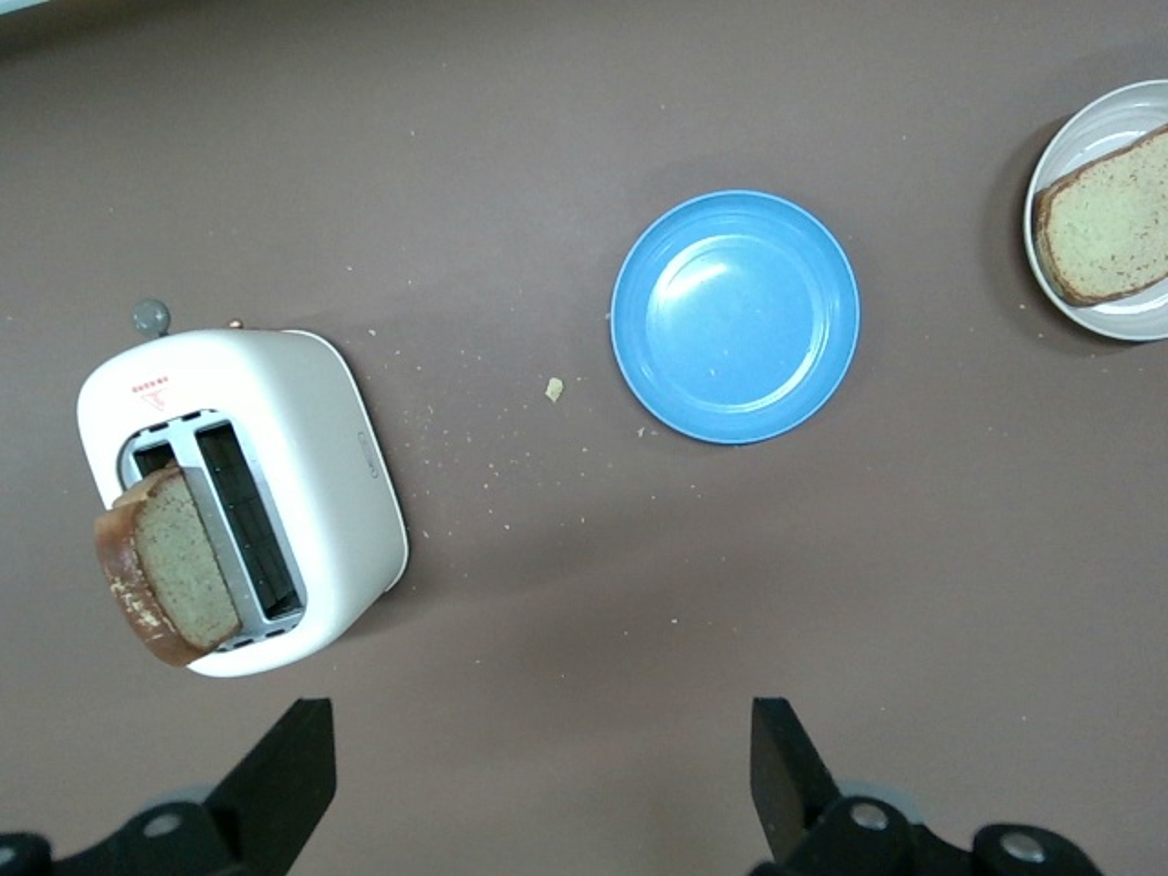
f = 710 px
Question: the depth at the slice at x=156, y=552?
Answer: That's 38.7 centimeters.

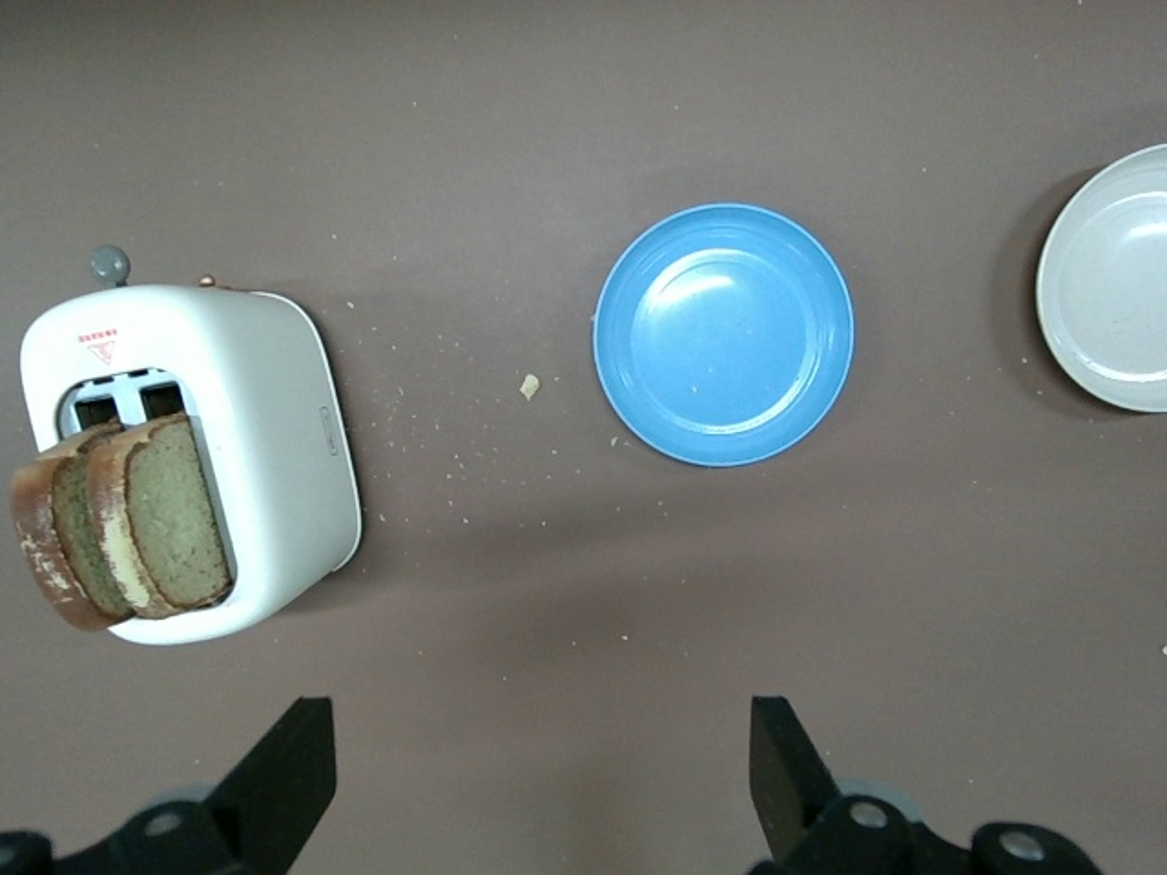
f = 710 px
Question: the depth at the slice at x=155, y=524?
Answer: That's 37.8 centimeters.

